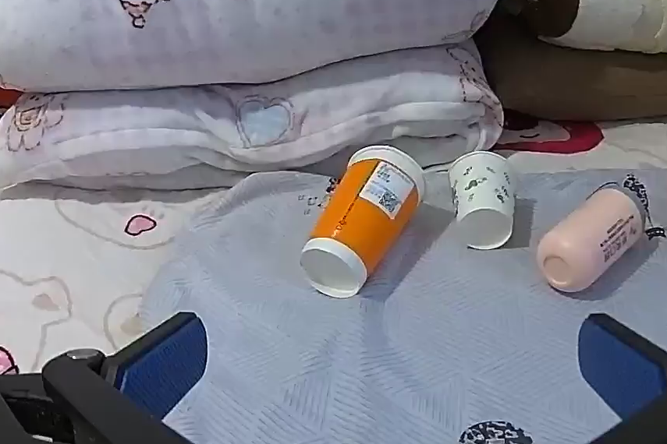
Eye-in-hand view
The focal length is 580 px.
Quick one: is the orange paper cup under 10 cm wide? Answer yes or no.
yes

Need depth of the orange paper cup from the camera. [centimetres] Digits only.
53.5

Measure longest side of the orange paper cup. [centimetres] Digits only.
15.5

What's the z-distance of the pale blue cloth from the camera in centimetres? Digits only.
44.3

